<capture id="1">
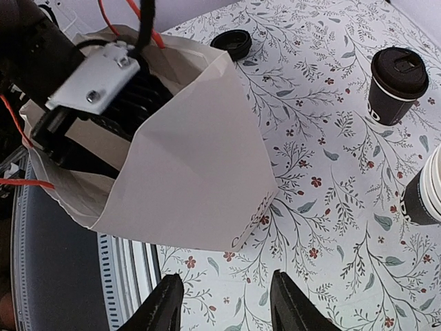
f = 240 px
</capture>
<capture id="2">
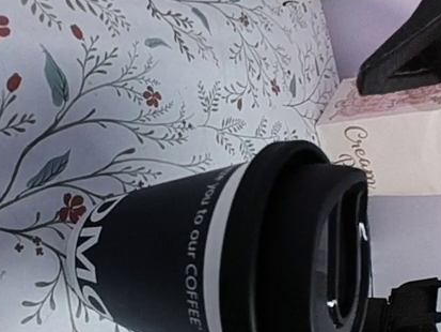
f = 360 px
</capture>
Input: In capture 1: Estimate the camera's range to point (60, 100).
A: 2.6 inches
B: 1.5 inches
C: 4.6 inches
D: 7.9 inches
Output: C
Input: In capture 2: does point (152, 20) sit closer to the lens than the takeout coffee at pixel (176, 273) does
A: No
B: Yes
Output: A
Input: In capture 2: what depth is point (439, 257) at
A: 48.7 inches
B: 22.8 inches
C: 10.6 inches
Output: B
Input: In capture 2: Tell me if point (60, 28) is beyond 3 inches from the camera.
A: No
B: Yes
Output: B
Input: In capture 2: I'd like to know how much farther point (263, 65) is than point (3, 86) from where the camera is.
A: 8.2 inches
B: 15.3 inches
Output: A
